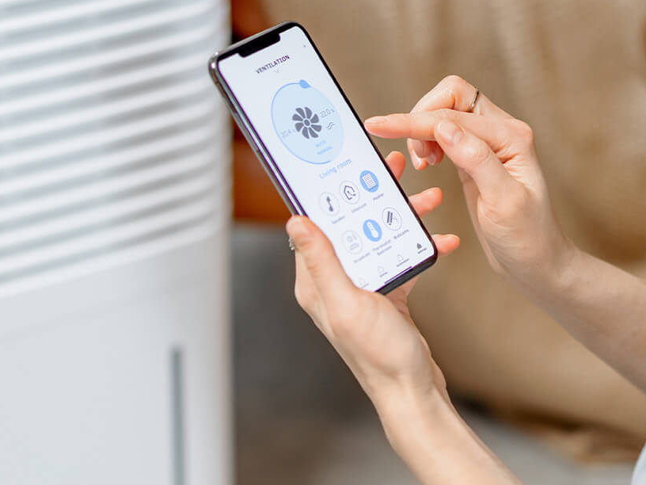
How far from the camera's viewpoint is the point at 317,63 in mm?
907

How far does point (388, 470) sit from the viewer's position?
4.99ft

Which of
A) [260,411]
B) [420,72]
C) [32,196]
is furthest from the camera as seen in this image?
[260,411]

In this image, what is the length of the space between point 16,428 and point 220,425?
0.20m

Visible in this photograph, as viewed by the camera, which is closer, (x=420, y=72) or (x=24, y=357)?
(x=24, y=357)

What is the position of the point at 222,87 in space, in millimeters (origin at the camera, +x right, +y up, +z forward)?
(-61, 94, 866)

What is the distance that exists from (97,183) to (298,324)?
72 centimetres

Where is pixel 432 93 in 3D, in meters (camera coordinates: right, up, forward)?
(0.07, 0.09, 0.88)

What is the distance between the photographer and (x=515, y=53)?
4.43 feet

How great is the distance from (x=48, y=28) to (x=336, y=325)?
363 millimetres

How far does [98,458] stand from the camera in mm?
1207

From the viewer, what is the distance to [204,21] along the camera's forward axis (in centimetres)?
106

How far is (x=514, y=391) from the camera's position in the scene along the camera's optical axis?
4.91 feet

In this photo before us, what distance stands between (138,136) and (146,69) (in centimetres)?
6

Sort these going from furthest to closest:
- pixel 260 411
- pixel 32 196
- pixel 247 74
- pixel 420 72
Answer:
pixel 260 411
pixel 420 72
pixel 32 196
pixel 247 74

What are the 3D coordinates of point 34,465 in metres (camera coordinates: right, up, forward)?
(-0.24, -0.18, 1.17)

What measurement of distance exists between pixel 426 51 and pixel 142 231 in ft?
1.24

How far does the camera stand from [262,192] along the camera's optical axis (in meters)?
1.54

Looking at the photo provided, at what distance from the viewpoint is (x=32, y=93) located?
3.33 ft

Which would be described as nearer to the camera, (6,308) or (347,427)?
(6,308)

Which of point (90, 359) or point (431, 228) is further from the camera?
point (431, 228)

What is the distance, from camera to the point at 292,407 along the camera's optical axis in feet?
5.34

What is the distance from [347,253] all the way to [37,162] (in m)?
0.29
